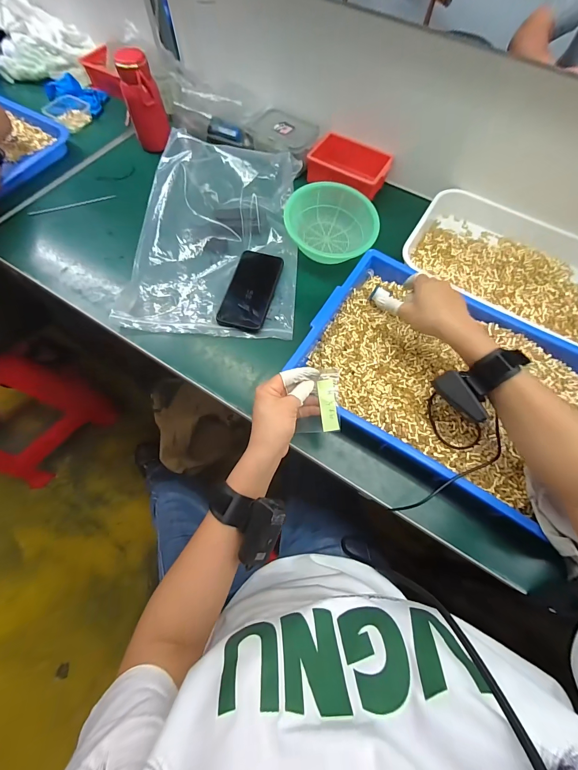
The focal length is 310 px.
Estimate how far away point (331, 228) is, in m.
0.526
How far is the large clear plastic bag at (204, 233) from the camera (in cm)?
51.5
